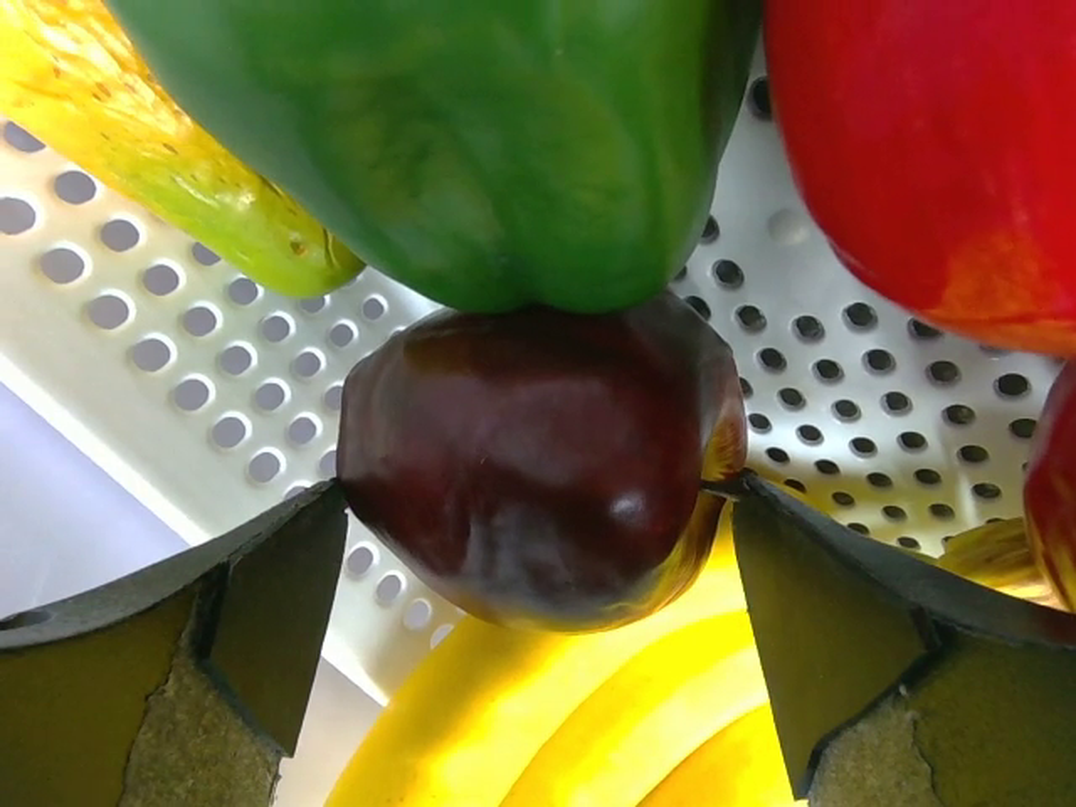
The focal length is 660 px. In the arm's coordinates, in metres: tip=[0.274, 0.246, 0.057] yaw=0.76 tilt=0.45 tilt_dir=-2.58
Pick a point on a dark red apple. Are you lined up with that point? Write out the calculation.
Dark red apple: pixel (528, 449)
Where the gripper would land: (540, 488)
Offset right in the picture: about 0.010 m
Offset up in the picture: about 0.042 m
Picture right, in the arm's axes = (cos(yaw), sin(yaw)) = (cos(0.76), sin(0.76)) = (0.725, 0.689)
Picture up, in the arm's axes = (-sin(yaw), cos(yaw)) = (-0.689, 0.725)
Move = offset right * picture right + offset up * picture up = 0.010 * (0.725, 0.689) + 0.042 * (-0.689, 0.725) = (-0.022, 0.037) m
Goal = tip + move = (0.274, 0.246) + (-0.022, 0.037) = (0.252, 0.283) m
Distance to move = sqrt((-0.022)^2 + 0.037^2) = 0.043 m
Lined up (within 0.02 m)? 0.043 >= 0.02, so no
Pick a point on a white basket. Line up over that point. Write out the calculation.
White basket: pixel (152, 353)
Where the gripper would land: (540, 488)
Offset right in the picture: about -0.083 m
Offset up in the picture: about 0.025 m
Picture right, in the arm's axes = (cos(yaw), sin(yaw)) = (cos(0.76), sin(0.76)) = (0.725, 0.689)
Picture up, in the arm's axes = (-sin(yaw), cos(yaw)) = (-0.689, 0.725)
Move = offset right * picture right + offset up * picture up = -0.083 * (0.725, 0.689) + 0.025 * (-0.689, 0.725) = (-0.077, -0.039) m
Goal = tip + move = (0.274, 0.246) + (-0.077, -0.039) = (0.197, 0.207) m
Distance to move = sqrt((-0.077)^2 + (-0.039)^2) = 0.086 m
Lined up to begin with (within 0.02 m)? 0.086 >= 0.02, so no
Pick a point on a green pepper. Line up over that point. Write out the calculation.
Green pepper: pixel (510, 152)
Where the gripper would land: (540, 488)
Offset right in the picture: about 0.007 m, after correcting for the viewing angle (in raw pixels, the point is left of the landing spot)
Offset up in the picture: about 0.087 m
Picture right, in the arm's axes = (cos(yaw), sin(yaw)) = (cos(0.76), sin(0.76)) = (0.725, 0.689)
Picture up, in the arm's axes = (-sin(yaw), cos(yaw)) = (-0.689, 0.725)
Move = offset right * picture right + offset up * picture up = 0.007 * (0.725, 0.689) + 0.087 * (-0.689, 0.725) = (-0.055, 0.068) m
Goal = tip + move = (0.274, 0.246) + (-0.055, 0.068) = (0.219, 0.314) m
Distance to move = sqrt((-0.055)^2 + 0.068^2) = 0.087 m
Lined up to begin with (within 0.02 m)? 0.087 >= 0.02, so no
